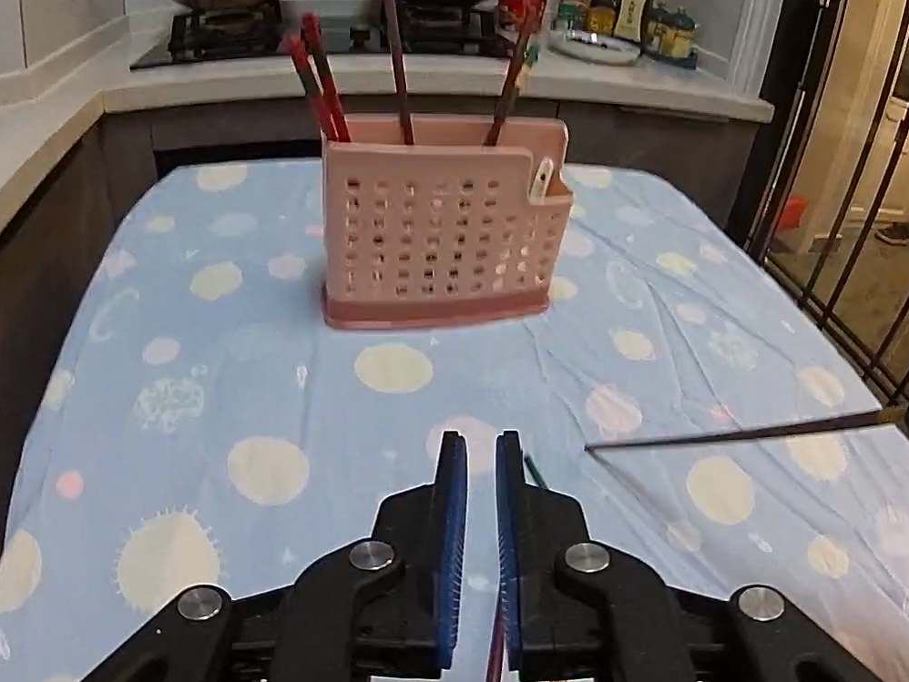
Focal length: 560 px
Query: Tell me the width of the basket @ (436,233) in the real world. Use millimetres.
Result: 178 mm
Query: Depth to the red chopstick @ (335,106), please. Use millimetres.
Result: 324 mm
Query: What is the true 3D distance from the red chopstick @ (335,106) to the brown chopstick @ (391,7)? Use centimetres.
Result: 9.8 cm
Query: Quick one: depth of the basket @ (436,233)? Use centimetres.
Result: 38.7 cm
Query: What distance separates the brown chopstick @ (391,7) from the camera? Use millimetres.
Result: 357 mm
